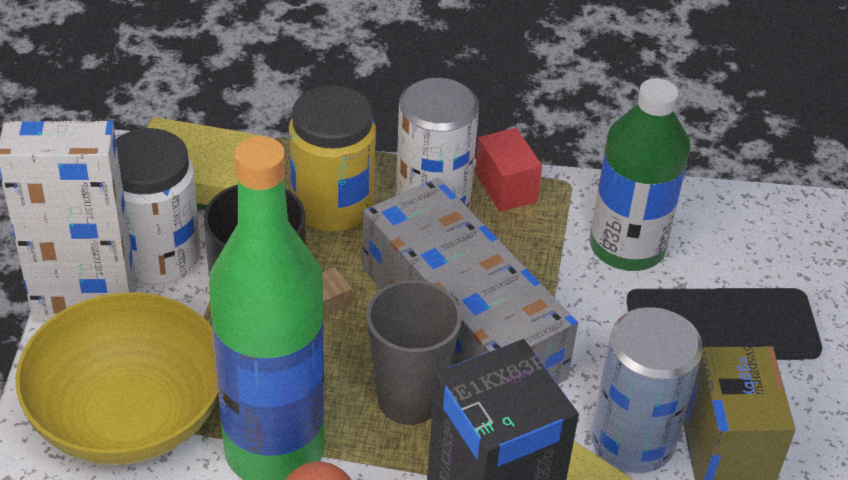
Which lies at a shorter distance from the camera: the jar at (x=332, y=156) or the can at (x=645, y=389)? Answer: The can
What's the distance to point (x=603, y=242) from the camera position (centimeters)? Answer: 125.8 centimeters
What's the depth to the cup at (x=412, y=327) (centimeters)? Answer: 113.7 centimeters
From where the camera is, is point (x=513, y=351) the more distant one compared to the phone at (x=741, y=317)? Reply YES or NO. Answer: NO
